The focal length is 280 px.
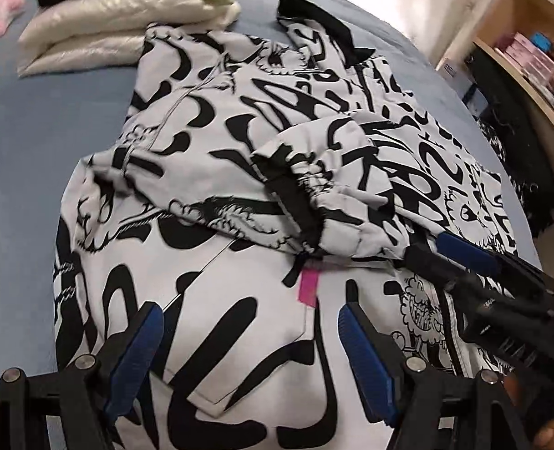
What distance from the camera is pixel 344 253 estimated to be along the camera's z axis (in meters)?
0.185

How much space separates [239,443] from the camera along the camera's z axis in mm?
110

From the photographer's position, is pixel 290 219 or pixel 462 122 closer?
pixel 290 219

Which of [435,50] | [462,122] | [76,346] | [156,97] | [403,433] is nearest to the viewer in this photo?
[403,433]

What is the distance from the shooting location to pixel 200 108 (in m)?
0.235

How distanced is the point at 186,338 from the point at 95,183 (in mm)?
128

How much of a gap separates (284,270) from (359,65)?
430mm

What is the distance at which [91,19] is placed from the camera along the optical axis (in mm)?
205

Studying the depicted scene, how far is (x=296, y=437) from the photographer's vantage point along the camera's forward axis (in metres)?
0.121

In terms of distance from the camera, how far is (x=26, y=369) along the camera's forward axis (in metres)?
0.103

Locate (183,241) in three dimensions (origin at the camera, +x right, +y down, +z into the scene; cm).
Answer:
(-6.3, 1.1, 18.2)

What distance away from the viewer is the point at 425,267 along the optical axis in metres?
0.148

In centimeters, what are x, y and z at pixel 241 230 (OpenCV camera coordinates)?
(-2.5, 0.3, 19.6)

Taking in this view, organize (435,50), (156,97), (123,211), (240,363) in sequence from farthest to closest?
(435,50) > (156,97) > (123,211) > (240,363)

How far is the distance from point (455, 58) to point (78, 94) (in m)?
1.522

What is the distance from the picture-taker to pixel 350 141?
10.24 inches

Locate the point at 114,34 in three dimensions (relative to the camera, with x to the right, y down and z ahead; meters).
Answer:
(-0.185, -0.233, 0.236)

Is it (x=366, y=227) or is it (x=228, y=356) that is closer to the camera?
(x=228, y=356)

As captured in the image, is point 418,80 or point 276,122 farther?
point 418,80

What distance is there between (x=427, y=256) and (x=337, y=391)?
9.8 centimetres

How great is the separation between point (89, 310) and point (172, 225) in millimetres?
82

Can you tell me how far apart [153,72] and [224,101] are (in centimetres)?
8.6

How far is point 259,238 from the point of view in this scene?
200 mm
